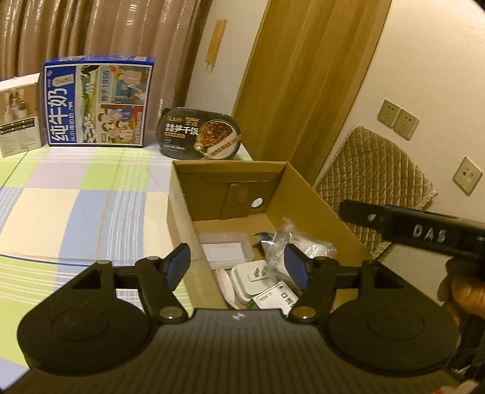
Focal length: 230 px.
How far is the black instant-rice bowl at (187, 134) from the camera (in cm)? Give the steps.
Physical size ≈ 20.6 cm
Opposite edges: (156, 132), (240, 134)
Size in pixels = √((240 − 156)² + (134 − 132)²) = 84 px
Distance = focal length × physical size ÷ size in pixels = 230 × 20.6 ÷ 84 = 56.4 cm
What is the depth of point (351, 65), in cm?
68.8
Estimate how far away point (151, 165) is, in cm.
50.0
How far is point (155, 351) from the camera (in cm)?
4.3
